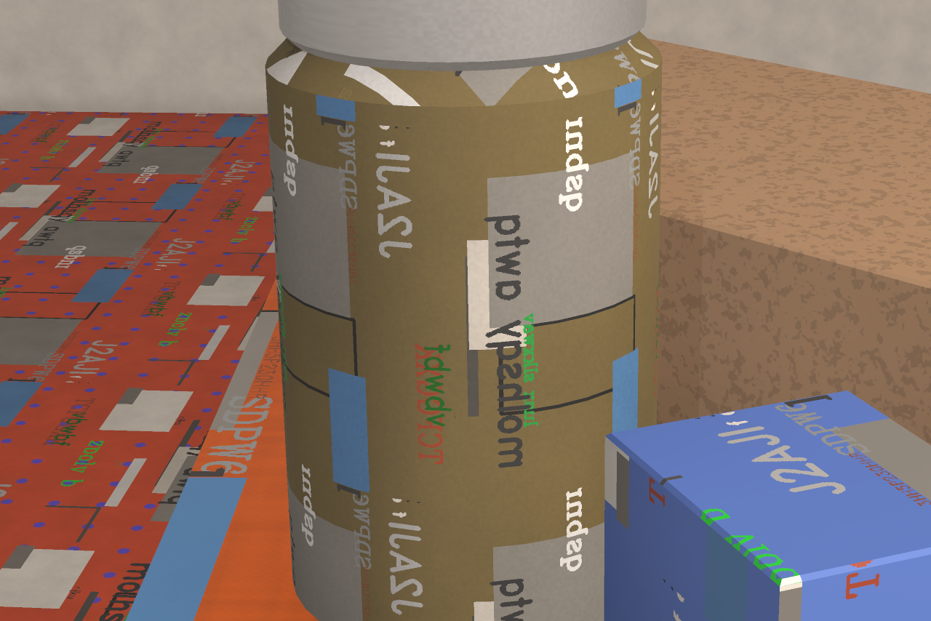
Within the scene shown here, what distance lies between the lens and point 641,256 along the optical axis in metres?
0.37

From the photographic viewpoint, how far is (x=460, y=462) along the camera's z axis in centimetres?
36.8

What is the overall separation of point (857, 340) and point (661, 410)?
0.06 metres

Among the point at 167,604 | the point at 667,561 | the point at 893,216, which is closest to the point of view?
the point at 667,561

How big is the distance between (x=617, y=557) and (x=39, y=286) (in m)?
2.32

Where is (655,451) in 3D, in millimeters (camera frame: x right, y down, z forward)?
(34, 25, 364)

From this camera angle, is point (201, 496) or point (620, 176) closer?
point (620, 176)

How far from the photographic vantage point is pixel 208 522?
0.45 m

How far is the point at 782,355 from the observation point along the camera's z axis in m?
0.44

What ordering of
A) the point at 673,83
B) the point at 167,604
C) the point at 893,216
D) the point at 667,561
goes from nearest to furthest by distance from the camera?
the point at 667,561 → the point at 167,604 → the point at 893,216 → the point at 673,83

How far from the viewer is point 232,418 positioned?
1.663 feet

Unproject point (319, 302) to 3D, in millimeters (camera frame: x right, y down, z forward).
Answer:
(-26, -1, 369)

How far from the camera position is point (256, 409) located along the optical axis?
20.15 inches

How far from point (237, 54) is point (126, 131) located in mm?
227

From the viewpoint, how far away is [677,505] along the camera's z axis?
0.35 meters

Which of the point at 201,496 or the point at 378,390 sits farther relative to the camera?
the point at 201,496

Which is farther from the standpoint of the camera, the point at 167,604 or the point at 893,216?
the point at 893,216

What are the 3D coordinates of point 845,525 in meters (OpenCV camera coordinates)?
(0.062, 0.035, 0.334)

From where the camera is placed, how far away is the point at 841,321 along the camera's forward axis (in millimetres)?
424

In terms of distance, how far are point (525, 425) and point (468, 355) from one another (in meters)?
0.02

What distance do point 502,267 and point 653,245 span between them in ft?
0.12

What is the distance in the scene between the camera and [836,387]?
1.410 feet

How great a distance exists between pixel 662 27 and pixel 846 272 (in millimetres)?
2925
